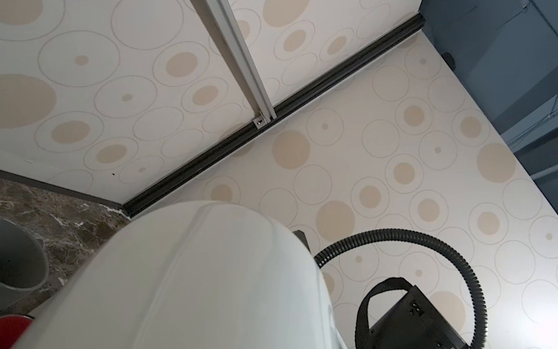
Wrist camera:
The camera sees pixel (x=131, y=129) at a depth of 75.4 cm.
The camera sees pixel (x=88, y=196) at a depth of 81.4 cm.
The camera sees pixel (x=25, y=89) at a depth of 56.2 cm.
